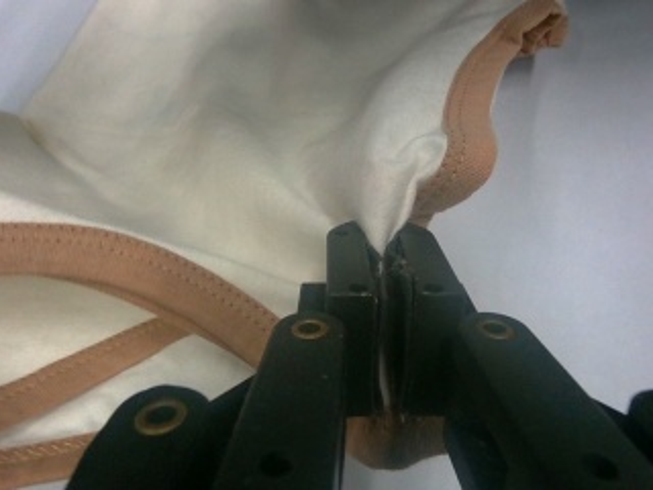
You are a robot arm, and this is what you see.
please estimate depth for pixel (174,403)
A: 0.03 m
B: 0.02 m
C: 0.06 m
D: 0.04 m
C
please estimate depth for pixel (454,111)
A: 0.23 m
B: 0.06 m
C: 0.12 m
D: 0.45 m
C
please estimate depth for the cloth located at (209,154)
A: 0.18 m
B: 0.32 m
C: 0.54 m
A
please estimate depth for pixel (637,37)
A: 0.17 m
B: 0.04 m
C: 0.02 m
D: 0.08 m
A
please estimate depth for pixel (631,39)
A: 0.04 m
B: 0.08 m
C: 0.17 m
C
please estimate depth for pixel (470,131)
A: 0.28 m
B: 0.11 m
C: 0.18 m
B
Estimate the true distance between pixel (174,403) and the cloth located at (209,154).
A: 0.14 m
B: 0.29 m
A
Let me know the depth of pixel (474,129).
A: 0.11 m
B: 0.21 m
A
